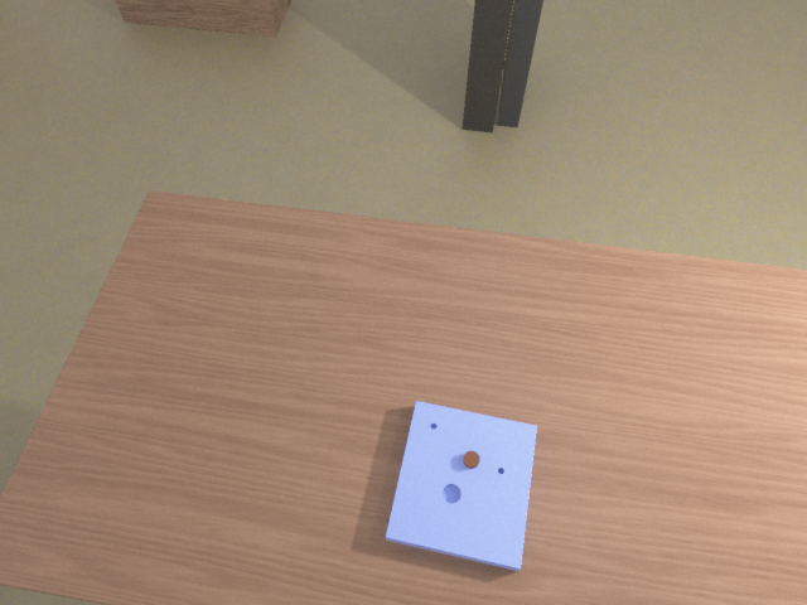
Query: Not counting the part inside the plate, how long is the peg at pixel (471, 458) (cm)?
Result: 0.8 cm
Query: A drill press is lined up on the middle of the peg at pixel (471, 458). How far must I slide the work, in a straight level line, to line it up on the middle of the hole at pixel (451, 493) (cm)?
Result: 5.0 cm
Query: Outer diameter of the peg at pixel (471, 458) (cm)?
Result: 2.1 cm
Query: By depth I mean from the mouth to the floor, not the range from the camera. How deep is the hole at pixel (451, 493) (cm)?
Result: 0.9 cm
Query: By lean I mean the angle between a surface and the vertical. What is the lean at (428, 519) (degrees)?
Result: 90°
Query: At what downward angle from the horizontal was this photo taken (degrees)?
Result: 59°
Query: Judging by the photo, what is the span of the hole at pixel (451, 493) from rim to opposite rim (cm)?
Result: 2.4 cm
